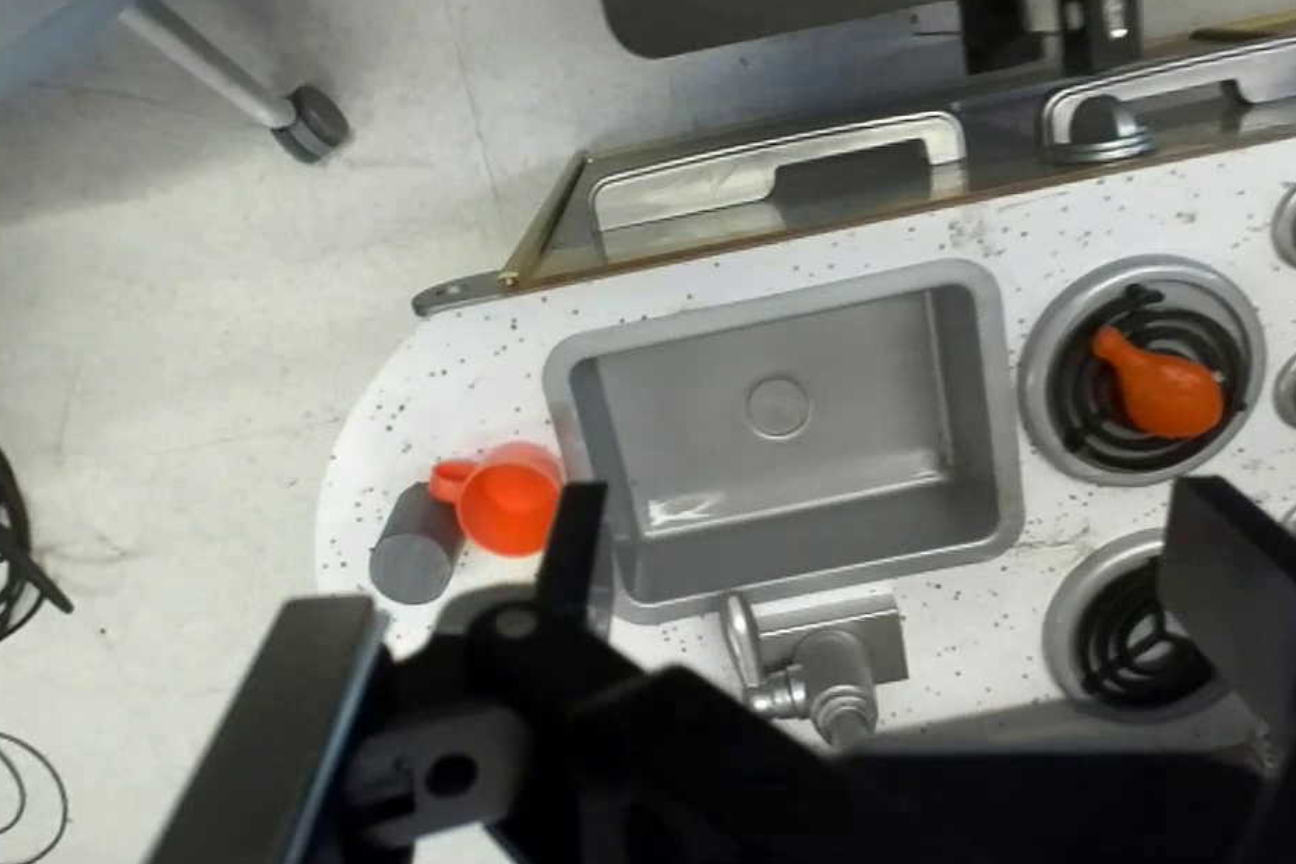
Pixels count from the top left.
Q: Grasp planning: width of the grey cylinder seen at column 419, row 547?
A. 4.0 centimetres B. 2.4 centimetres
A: A.
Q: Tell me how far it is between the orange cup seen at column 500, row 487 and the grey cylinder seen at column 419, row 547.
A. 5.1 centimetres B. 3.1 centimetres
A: A.
